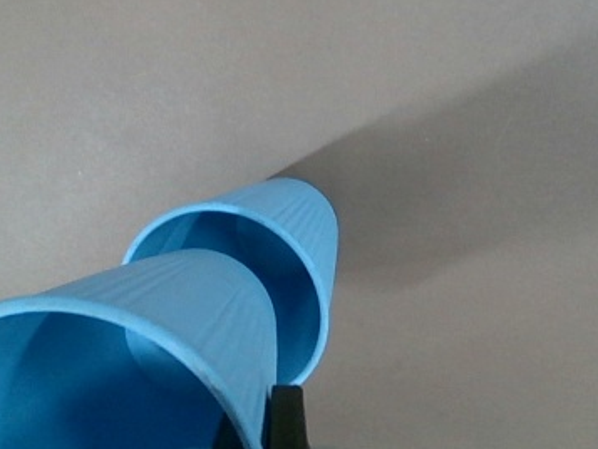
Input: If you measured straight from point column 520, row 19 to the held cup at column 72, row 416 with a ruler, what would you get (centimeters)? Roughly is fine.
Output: 24 centimeters.
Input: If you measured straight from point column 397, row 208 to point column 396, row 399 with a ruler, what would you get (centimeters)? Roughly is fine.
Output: 11 centimeters.
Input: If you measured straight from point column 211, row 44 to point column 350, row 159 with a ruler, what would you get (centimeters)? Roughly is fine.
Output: 9 centimeters.
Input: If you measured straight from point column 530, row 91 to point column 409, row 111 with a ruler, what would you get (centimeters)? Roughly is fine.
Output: 6 centimeters.
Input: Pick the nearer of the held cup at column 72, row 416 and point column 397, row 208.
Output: The held cup at column 72, row 416.
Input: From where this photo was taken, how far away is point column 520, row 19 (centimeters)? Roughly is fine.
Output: 29 centimeters.
